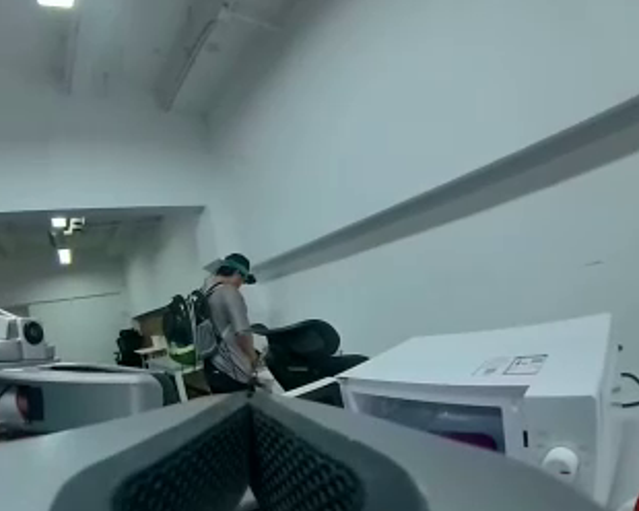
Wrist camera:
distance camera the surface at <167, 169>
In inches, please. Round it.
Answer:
99 inches
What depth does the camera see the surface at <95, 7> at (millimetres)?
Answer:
1421 millimetres
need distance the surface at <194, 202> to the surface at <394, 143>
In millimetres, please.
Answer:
1866 millimetres
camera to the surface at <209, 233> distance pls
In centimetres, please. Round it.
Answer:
270 centimetres
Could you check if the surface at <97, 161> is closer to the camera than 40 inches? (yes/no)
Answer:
No
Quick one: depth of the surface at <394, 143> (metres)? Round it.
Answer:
1.52 metres
